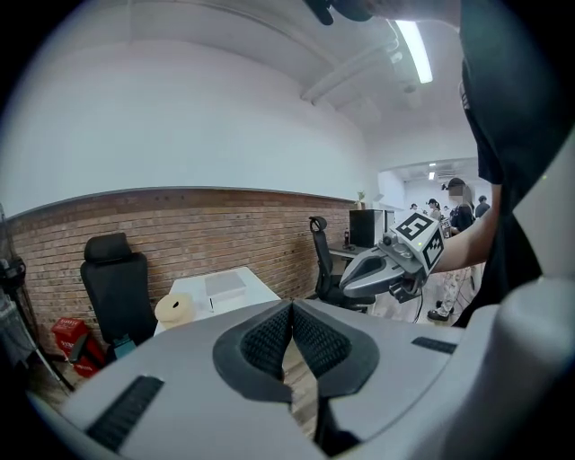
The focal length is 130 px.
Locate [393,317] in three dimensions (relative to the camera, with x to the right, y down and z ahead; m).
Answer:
(1.263, 1.052, 1.237)

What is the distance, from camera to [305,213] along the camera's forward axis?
170.4cm

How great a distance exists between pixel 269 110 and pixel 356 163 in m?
1.853

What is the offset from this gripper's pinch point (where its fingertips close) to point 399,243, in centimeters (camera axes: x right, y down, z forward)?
(18.5, -3.1, 9.1)

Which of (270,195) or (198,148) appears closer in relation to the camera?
(198,148)

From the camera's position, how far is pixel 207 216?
1009 mm

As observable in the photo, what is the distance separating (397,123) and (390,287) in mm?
3487

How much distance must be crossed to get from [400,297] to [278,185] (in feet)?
4.139

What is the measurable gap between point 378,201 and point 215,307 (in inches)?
140.47

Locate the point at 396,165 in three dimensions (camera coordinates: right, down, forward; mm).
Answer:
(2107, -1293, 2114)

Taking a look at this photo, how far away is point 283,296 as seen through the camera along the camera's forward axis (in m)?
1.515

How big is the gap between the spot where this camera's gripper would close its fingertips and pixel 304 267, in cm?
166.1

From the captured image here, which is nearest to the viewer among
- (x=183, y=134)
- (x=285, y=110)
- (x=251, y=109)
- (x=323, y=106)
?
(x=183, y=134)

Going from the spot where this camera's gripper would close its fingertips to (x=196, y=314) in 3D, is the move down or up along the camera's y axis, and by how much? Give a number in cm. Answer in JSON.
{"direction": "down", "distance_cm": 34.8}

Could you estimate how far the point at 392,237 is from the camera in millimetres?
207

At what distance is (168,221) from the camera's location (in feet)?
2.716

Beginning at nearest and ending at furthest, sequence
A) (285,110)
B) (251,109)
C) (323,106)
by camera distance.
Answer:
(251,109)
(285,110)
(323,106)

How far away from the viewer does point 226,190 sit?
1.099 meters

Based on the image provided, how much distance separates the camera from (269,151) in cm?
119.1

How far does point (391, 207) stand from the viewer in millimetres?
3868

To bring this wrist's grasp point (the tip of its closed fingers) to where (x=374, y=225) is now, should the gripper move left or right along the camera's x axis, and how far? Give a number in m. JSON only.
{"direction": "right", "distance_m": 1.058}

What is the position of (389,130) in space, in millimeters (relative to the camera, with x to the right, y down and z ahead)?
(2075, -2098, 2056)

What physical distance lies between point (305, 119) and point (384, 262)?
1969 mm

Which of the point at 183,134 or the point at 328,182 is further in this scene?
the point at 328,182

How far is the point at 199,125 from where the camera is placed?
793 millimetres

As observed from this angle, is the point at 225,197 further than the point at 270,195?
No

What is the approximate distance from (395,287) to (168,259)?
1.290 meters
